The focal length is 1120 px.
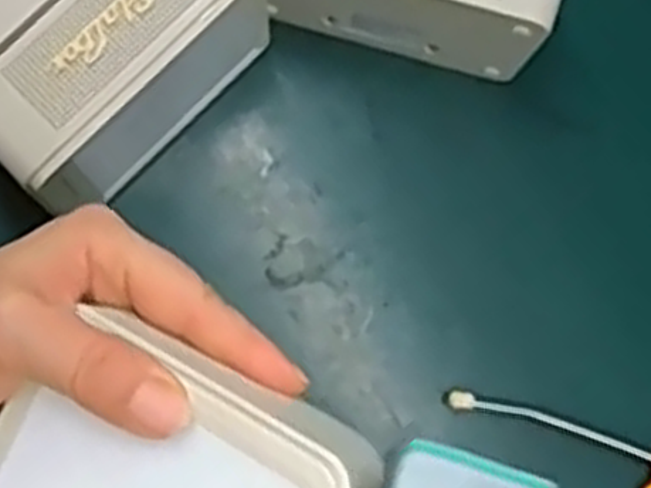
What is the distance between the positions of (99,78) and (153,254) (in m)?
0.141

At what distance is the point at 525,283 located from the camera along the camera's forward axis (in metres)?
0.563

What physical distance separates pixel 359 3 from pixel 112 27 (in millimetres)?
131

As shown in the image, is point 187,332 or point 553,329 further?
point 553,329

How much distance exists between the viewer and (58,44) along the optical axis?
0.459 m

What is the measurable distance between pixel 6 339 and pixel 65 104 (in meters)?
0.176

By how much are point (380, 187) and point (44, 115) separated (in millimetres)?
186

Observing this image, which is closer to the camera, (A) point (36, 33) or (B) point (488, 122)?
(A) point (36, 33)

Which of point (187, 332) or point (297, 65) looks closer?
point (187, 332)

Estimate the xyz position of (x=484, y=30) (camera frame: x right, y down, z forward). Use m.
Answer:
(0.076, -0.103, 0.544)

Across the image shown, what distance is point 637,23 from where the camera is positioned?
22.91 inches

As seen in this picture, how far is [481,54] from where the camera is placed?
551 mm

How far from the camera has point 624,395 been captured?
0.556m

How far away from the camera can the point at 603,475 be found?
545mm

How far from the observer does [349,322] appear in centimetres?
55.4

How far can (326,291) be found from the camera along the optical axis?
21.91 inches

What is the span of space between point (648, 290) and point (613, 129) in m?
0.082

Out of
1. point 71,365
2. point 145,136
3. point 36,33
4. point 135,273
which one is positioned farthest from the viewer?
point 145,136

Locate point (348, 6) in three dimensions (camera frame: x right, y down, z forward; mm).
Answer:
(11, -114, 537)

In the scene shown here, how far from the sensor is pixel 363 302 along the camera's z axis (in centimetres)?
55.7

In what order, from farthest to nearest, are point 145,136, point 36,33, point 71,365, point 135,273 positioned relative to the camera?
point 145,136 → point 36,33 → point 135,273 → point 71,365

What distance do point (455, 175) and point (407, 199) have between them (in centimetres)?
2.7

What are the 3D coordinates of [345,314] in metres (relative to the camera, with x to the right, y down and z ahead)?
(0.010, 0.034, 0.555)
